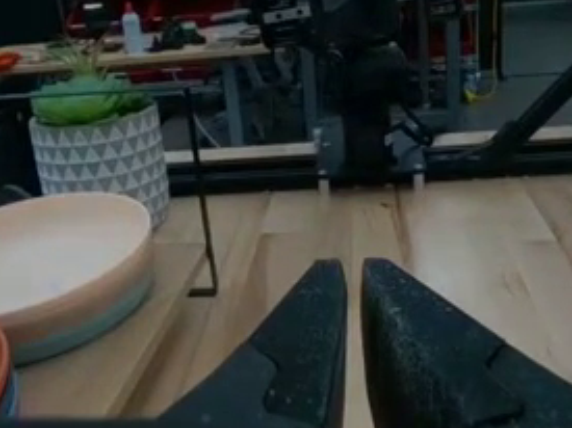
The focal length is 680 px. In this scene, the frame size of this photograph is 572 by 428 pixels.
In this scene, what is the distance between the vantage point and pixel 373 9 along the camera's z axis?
0.562m

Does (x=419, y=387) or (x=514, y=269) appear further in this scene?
(x=514, y=269)

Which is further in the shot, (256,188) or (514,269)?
(256,188)

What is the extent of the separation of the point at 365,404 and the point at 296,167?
0.429 metres

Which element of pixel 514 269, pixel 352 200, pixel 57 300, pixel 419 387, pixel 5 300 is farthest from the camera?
pixel 352 200

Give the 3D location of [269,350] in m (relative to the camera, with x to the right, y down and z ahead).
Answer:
(-0.002, 0.015, 0.075)

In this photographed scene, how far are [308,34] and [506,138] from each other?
28.3cm

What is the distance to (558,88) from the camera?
2.347ft

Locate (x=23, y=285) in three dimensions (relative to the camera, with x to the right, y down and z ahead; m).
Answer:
(-0.188, 0.051, 0.489)

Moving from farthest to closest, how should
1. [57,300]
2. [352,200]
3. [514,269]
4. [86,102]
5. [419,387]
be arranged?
[352,200] → [86,102] → [514,269] → [57,300] → [419,387]

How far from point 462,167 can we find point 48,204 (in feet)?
1.462

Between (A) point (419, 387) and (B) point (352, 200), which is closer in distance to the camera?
(A) point (419, 387)

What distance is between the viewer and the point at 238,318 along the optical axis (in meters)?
0.530

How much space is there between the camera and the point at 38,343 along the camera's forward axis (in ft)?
1.345

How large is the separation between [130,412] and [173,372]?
0.044 meters

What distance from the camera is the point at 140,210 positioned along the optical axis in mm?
505

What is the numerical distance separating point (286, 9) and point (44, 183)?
0.979 ft

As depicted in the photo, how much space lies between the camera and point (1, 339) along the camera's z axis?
0.336m

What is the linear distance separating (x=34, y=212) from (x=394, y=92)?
1.299 ft

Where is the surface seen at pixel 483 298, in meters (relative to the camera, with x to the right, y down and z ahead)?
(0.153, 0.065, 0.521)

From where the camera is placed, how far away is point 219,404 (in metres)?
0.063

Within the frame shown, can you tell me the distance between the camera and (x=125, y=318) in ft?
1.498

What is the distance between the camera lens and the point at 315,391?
2.57 inches
